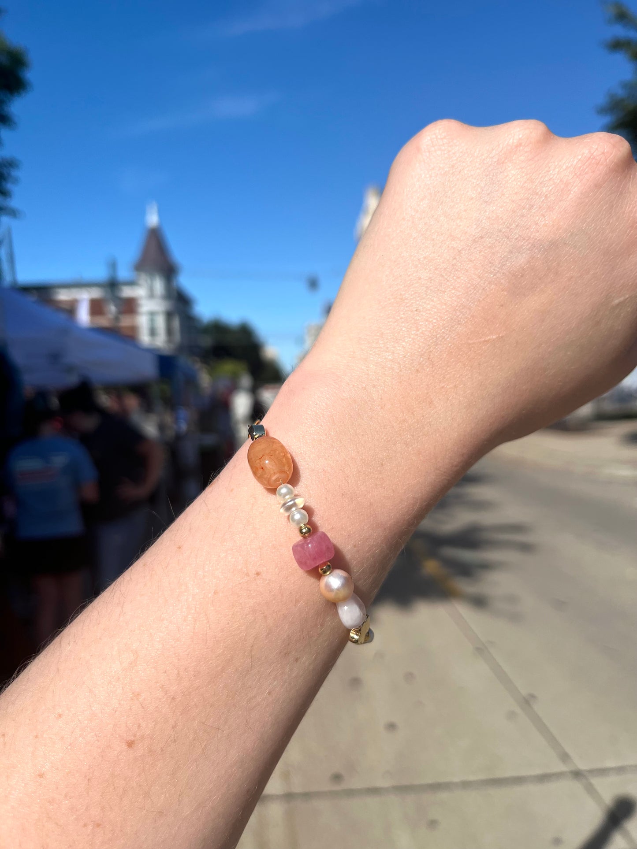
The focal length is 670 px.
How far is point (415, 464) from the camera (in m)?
0.923
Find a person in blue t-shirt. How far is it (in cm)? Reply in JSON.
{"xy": [50, 513], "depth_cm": 365.8}
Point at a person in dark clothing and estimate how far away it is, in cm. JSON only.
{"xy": [115, 481], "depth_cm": 414.2}
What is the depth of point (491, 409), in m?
0.943
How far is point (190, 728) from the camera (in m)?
0.835
